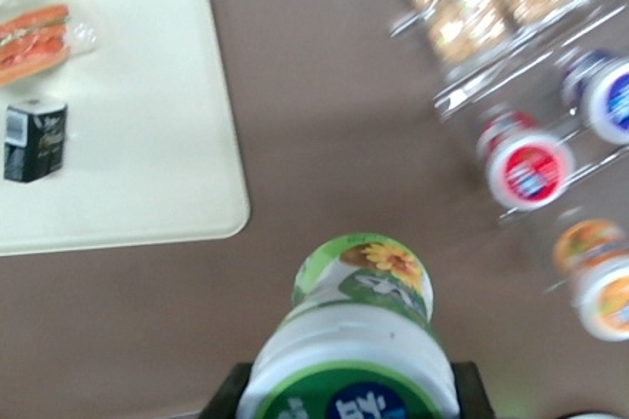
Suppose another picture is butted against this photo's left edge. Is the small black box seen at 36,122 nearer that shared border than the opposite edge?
Yes

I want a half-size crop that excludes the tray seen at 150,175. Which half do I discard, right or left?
Left

